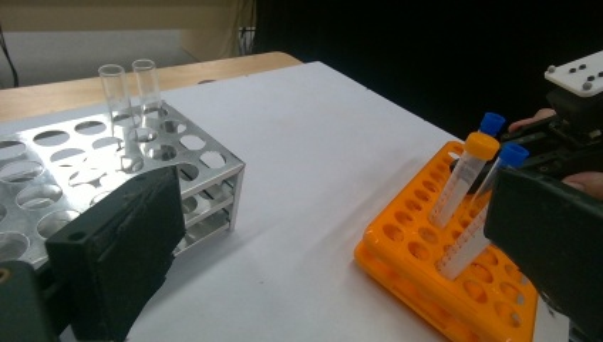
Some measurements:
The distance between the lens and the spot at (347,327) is 225 millimetres.
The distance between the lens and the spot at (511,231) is 80 millimetres.
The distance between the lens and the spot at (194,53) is 2115 millimetres.
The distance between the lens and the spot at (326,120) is 455 millimetres.
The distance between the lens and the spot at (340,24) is 1307 millimetres.
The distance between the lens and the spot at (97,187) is 174 millimetres.
